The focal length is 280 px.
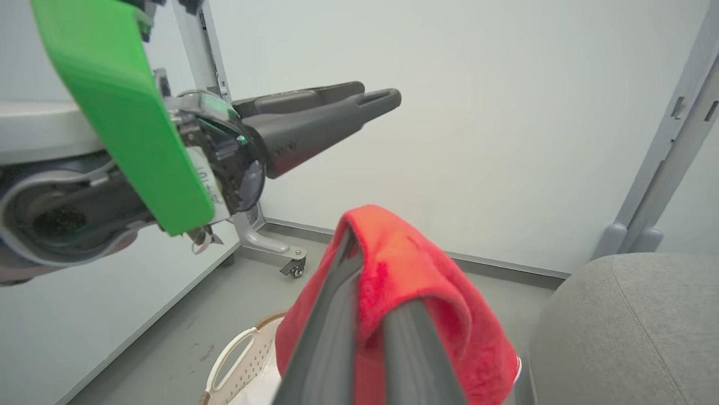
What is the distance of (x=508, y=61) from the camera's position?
0.502 m

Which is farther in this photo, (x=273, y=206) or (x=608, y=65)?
(x=273, y=206)

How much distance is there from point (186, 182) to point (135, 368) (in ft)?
2.439

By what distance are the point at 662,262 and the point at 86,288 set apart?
2.877 feet

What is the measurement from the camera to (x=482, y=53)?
20.02 inches

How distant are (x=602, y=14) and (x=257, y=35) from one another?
0.669m

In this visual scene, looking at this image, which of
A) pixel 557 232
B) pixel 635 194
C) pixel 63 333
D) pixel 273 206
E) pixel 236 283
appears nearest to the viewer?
pixel 63 333

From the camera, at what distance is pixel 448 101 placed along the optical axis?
57.0 cm

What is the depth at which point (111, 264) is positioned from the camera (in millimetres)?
500

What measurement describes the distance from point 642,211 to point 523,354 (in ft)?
1.258

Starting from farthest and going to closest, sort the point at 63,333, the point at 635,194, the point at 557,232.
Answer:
the point at 557,232 → the point at 635,194 → the point at 63,333

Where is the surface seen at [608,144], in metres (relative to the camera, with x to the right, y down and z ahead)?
(0.476, -0.111, 0.511)

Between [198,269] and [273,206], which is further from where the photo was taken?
[273,206]

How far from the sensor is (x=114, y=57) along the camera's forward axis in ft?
0.248

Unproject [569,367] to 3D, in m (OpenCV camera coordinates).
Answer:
(0.259, 0.203, 0.328)

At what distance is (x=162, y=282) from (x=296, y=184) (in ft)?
1.320

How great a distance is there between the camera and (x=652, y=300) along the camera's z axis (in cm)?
28.6

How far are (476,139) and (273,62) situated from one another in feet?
1.651

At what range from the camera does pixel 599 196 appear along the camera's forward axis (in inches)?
21.99

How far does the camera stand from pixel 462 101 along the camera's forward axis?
0.561 m

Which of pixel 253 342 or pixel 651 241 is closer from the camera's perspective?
pixel 253 342

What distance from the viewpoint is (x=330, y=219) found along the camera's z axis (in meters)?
0.835

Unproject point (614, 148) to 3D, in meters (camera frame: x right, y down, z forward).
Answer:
(0.489, -0.103, 0.510)
